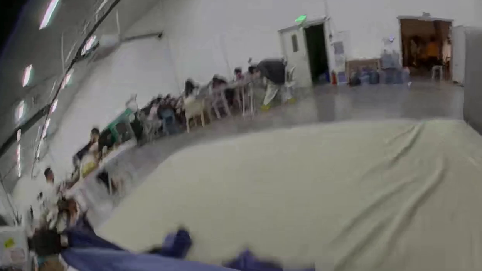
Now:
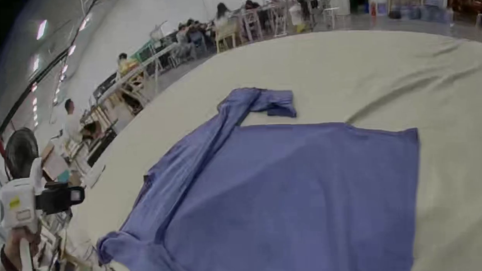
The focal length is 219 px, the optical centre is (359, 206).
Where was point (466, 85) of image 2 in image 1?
[429, 216]
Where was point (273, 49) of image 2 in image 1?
[225, 159]
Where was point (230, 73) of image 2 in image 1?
[182, 197]
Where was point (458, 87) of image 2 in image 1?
[419, 226]
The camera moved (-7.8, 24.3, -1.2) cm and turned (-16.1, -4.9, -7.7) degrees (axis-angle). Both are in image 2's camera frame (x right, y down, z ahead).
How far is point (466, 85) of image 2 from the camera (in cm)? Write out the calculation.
Match in image 1: (429, 216)
Lens distortion: too large to triangulate
Depth by eye ~ 49.5 cm
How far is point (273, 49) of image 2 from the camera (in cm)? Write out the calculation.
Match in image 1: (225, 159)
Lens distortion: too large to triangulate
Depth by eye ~ 88.7 cm
